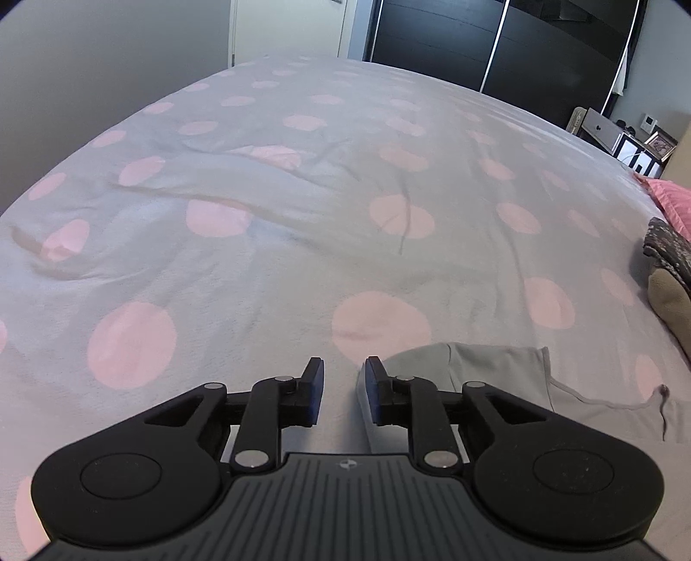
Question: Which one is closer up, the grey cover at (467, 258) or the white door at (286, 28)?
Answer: the grey cover

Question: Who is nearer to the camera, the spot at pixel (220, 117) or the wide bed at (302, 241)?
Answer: the wide bed at (302, 241)

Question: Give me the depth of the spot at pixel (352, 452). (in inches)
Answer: 6.8 inches

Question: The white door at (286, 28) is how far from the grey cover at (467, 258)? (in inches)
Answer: 86.4 inches

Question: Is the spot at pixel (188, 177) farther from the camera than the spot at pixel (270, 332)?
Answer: yes

